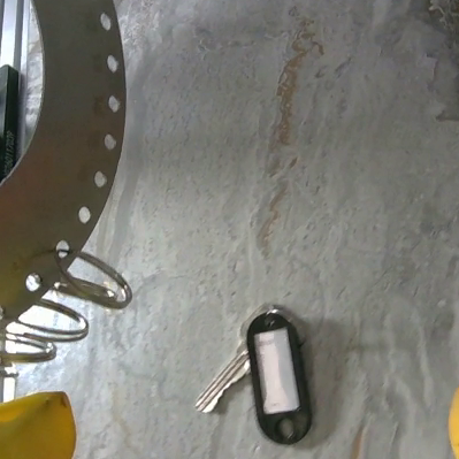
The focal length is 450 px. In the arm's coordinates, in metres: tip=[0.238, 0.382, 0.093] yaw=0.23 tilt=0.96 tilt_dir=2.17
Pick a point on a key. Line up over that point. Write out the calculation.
Key: at (238, 367)
Going straight down, the gripper lands at: (360, 422)
Error right in the picture ≈ -0.048 m
Error up in the picture ≈ 0.023 m
Picture right, in the arm's axes = (cos(yaw), sin(yaw)) = (cos(0.23), sin(0.23)) = (0.974, 0.228)
Picture up, in the arm's axes = (-sin(yaw), cos(yaw)) = (-0.228, 0.974)
Move = error right × picture right + error up × picture up = -0.048 × (0.974, 0.228) + 0.023 × (-0.228, 0.974) = (-0.052, 0.011) m
New position = tip + move = (0.238, 0.382) + (-0.052, 0.011) = (0.186, 0.393) m
Length of the move = √((-0.052)² + 0.011²) = 0.053 m
Lined up before moving (within 0.02 m)? 0.053 ≥ 0.02, so no
